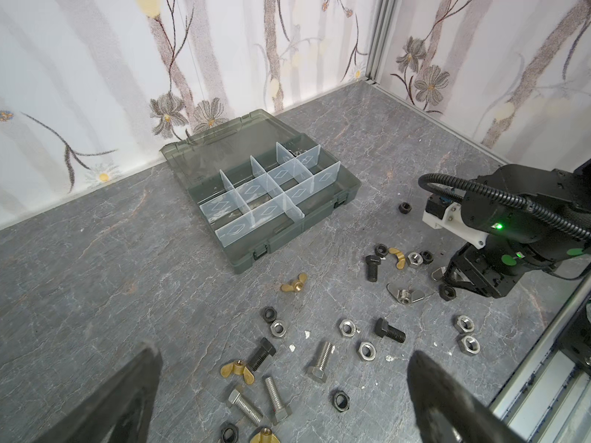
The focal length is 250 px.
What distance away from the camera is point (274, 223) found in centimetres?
49.6

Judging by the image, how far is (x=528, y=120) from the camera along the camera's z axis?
63.5 centimetres

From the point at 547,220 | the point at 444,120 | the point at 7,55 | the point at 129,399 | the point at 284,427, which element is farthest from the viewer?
the point at 444,120

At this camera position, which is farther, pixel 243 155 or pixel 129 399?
pixel 243 155

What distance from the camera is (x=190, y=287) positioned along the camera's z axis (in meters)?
0.42

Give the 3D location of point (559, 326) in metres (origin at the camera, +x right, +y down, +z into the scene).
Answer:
(0.412, 0.154, 0.411)

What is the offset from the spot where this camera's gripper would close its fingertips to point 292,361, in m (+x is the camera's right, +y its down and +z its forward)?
(0.001, 0.143, 0.273)

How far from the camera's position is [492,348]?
38.9cm

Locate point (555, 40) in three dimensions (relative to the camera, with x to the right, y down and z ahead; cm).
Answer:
(54.4, -35.7, 54.2)

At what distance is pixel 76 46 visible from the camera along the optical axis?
1.353 feet

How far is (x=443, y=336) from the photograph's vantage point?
396 millimetres

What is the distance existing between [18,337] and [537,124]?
1119mm

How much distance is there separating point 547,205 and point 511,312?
257 millimetres

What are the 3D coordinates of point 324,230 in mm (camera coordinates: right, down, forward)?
(57, 16, 496)

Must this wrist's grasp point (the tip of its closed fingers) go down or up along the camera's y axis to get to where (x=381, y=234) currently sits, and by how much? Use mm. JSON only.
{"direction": "up", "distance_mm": 25}

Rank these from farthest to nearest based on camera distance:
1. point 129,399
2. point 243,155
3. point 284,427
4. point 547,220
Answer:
1. point 243,155
2. point 284,427
3. point 547,220
4. point 129,399

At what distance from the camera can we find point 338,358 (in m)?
0.37

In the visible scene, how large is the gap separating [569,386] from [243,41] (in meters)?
0.83

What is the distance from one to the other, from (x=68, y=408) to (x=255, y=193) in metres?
0.41

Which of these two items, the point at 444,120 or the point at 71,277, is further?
the point at 444,120

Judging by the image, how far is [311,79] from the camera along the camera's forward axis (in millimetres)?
777

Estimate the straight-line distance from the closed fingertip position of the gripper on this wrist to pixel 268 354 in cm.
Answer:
30.1

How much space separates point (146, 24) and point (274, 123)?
13.29 inches

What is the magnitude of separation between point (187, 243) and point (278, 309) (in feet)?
0.70

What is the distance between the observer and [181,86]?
21.95 inches

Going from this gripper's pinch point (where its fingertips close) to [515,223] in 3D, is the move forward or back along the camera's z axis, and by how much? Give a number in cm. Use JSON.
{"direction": "forward", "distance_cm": 16.8}

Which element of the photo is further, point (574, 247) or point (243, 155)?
point (243, 155)
